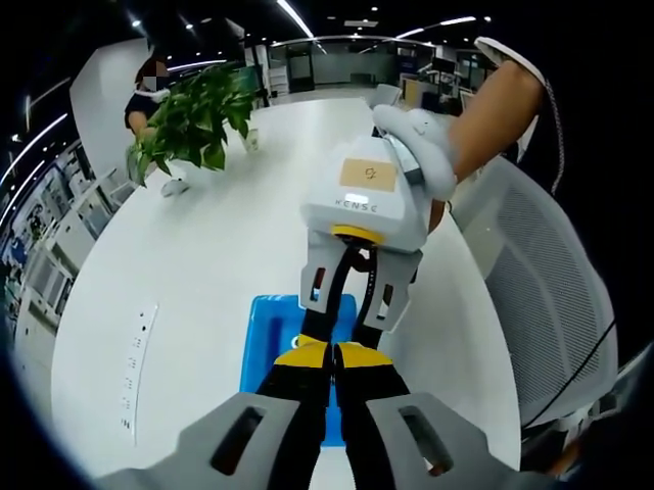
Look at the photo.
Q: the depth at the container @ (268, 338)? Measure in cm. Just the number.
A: 24.9
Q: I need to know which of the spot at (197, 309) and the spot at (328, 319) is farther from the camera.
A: spot at (197, 309)
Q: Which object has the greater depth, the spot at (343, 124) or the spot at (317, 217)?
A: spot at (343, 124)
